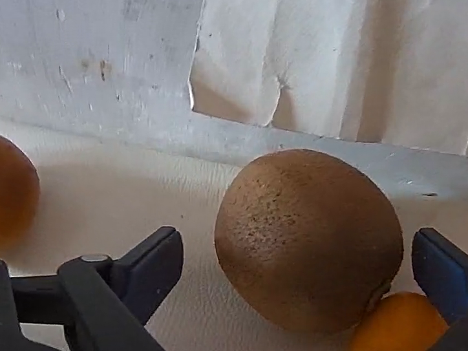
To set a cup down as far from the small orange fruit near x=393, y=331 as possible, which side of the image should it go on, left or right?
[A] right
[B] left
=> B
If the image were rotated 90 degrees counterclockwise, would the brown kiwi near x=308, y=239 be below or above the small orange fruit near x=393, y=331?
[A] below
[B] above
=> A
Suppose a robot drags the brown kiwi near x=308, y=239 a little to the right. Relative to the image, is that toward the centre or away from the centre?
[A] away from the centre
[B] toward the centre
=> A
